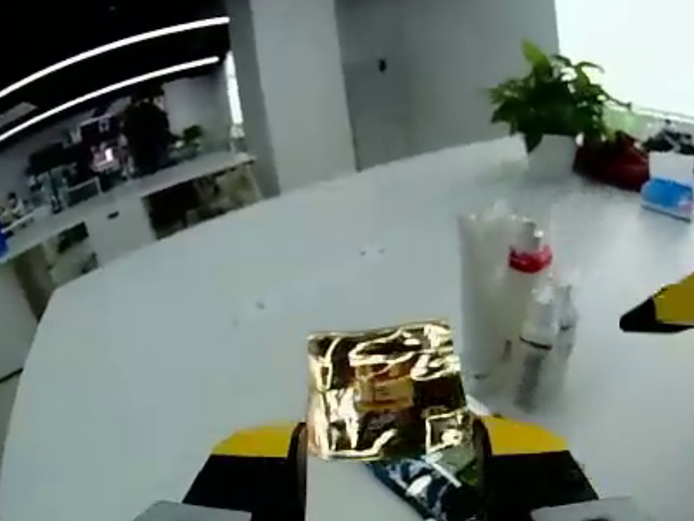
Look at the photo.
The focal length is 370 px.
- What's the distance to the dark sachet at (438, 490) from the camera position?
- 23.1 centimetres
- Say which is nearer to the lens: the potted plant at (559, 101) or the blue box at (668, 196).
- the blue box
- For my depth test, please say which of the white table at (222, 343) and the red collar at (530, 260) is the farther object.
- the white table
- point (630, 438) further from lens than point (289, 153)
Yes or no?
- no
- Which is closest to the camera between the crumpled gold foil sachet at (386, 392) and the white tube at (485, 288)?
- the crumpled gold foil sachet
